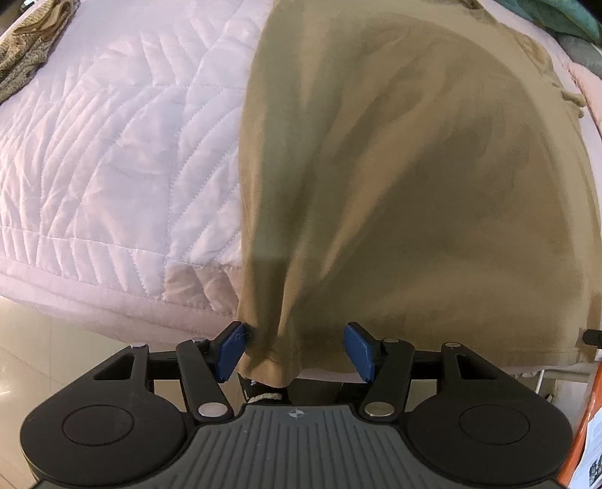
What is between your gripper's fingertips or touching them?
The edge of an olive-tan cloth

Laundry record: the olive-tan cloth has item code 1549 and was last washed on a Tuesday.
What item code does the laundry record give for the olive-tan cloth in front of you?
The olive-tan cloth has item code 1549.

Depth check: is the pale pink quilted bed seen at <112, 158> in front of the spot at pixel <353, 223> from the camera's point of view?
nope

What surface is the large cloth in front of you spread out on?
It is spread out on a bed with a pale, quilted cover.

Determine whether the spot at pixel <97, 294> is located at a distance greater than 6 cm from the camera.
yep

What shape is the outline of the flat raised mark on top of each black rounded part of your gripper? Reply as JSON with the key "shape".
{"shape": "circle"}

